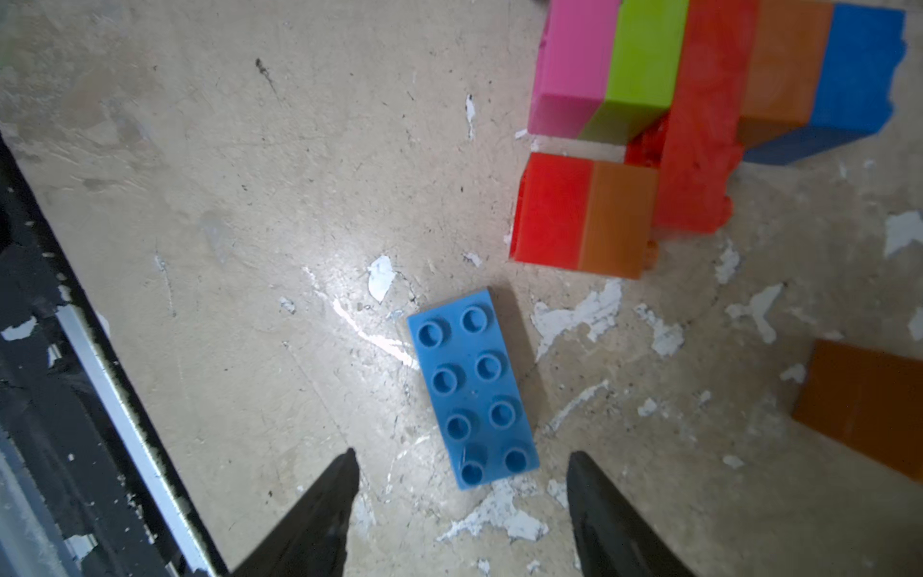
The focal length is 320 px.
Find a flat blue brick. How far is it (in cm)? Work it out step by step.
Position in the image: (472, 390)
Edges: (447, 303), (499, 479)
Size in the image = sqrt((499 - 447)**2 + (479 - 303)**2) = 184 px
Actual size ~ 6.3 cm
Distance = focal length * actual size / size in the image = 320 * 6.3 / 184 = 11.0 cm
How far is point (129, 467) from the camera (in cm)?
15.2
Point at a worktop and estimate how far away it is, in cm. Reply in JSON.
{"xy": [225, 225], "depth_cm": 14.0}
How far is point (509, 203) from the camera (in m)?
0.13
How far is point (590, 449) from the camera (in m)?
0.14
